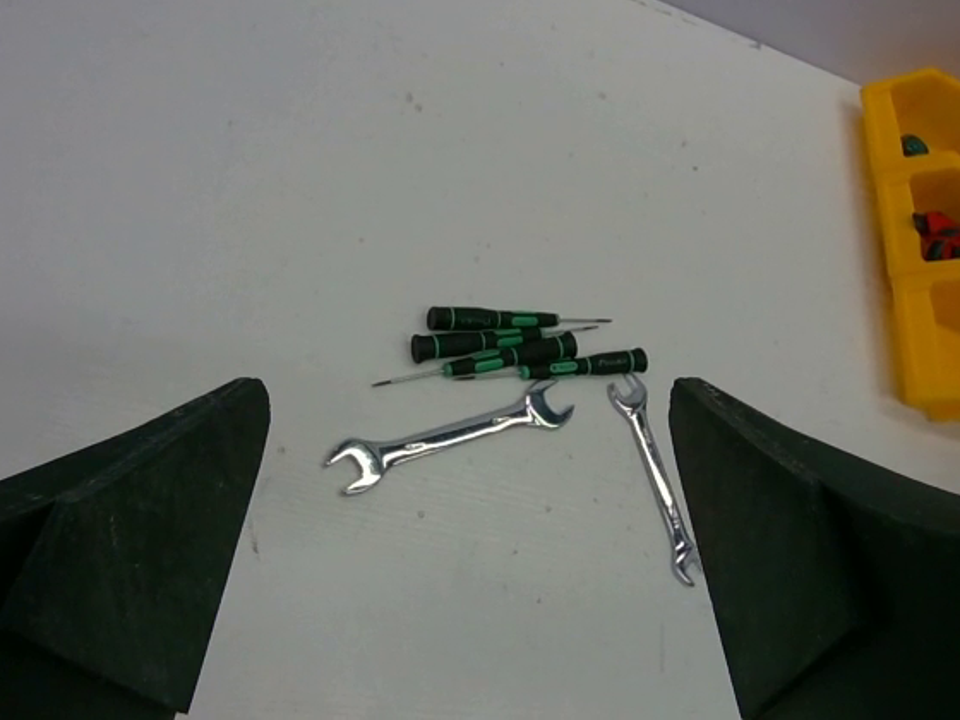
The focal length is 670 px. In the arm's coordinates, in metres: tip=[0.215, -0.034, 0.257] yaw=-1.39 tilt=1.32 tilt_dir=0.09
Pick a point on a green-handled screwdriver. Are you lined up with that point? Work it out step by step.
Green-handled screwdriver: at (429, 347)
Where the gripper would land if it went straight down: (328, 528)
Offset right in the image ≈ 0.053 m
Offset up in the image ≈ 0.114 m
Image right, in the arm's axes = (cos(yaw), sin(yaw)) = (cos(-1.39), sin(-1.39)) = (0.180, -0.984)
Image up, in the arm's axes = (-sin(yaw), cos(yaw)) = (0.984, 0.180)
Move = offset right · image right + offset up · image up = 0.053 · (0.180, -0.984) + 0.114 · (0.984, 0.180) = (0.122, -0.032) m
Goal = tip + move = (0.215, -0.034) + (0.122, -0.032) = (0.337, -0.066) m
Distance to move = √(0.122² + (-0.032)²) = 0.126 m
Lined up (within 0.02 m)? 0.126 ≥ 0.02, so no
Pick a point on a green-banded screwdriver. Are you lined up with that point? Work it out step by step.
Green-banded screwdriver: at (559, 347)
Where the gripper would land if it went straight down: (328, 528)
Offset right in the image ≈ 0.146 m
Offset up in the image ≈ 0.126 m
Image right, in the arm's axes = (cos(yaw), sin(yaw)) = (cos(-1.39), sin(-1.39)) = (0.180, -0.984)
Image up, in the arm's axes = (-sin(yaw), cos(yaw)) = (0.984, 0.180)
Move = offset right · image right + offset up · image up = 0.146 · (0.180, -0.984) + 0.126 · (0.984, 0.180) = (0.150, -0.121) m
Goal = tip + move = (0.215, -0.034) + (0.150, -0.121) = (0.365, -0.155) m
Distance to move = √(0.150² + (-0.121)²) = 0.193 m
Lined up (within 0.02 m)? 0.193 ≥ 0.02, so no
